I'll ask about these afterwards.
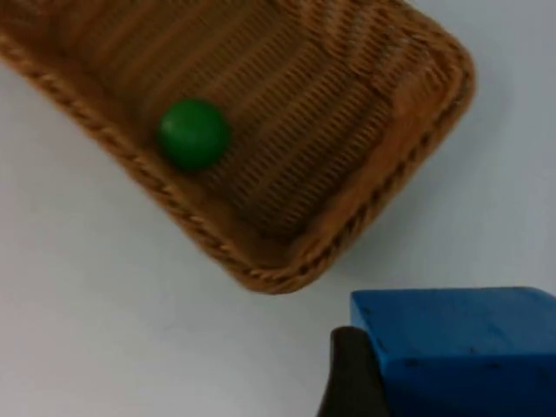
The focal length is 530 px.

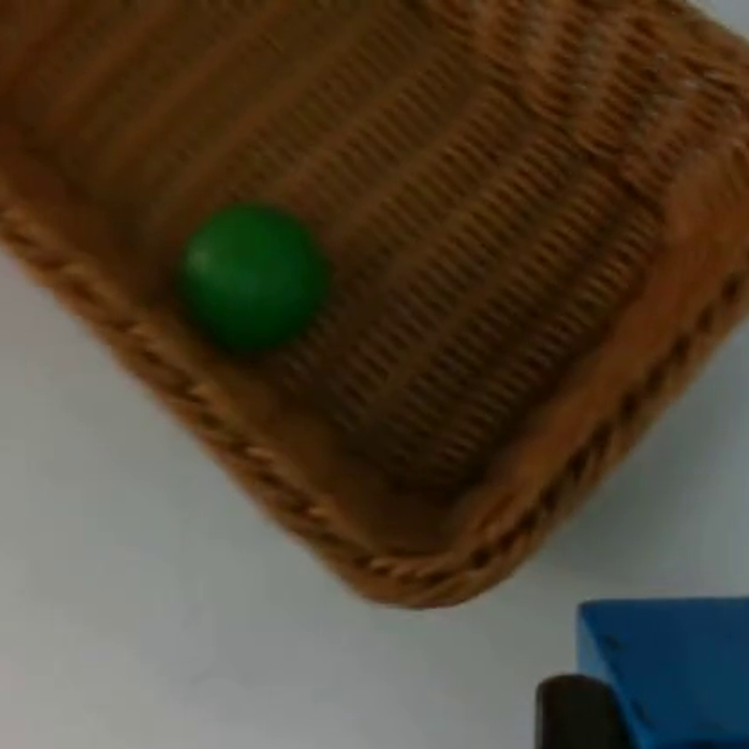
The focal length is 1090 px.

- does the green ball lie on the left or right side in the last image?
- Left.
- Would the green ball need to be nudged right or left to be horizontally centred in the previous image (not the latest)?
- Right.
